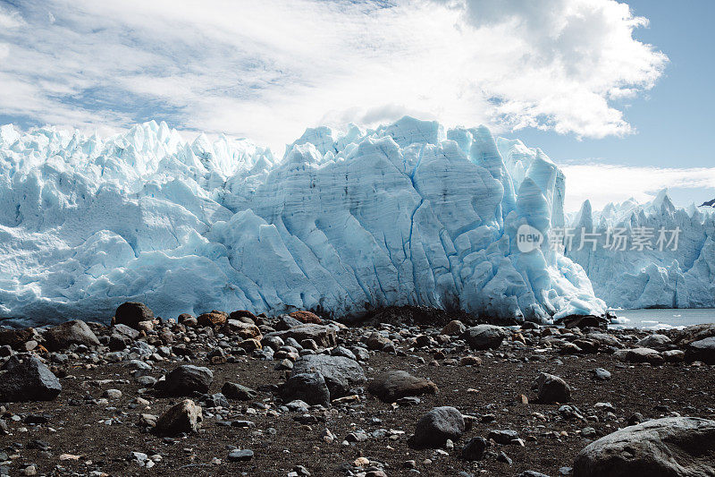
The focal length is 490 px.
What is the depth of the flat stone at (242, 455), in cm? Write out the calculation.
Opposite edges: (227, 455), (253, 454)
Real size ≈ 19.0 cm
Size in pixels = √((253 - 227)² + (455 - 454)²) = 26 px
Depth = focal length × real size / size in pixels = 490 × 19.0 / 26 = 358.1 cm
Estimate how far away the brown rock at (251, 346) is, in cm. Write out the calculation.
Opposite edges: (238, 346), (259, 340)
Real size ≈ 34.9 cm
Size in pixels = √((259 - 238)² + (346 - 340)²) = 22 px
Depth = focal length × real size / size in pixels = 490 × 34.9 / 22 = 777.3 cm
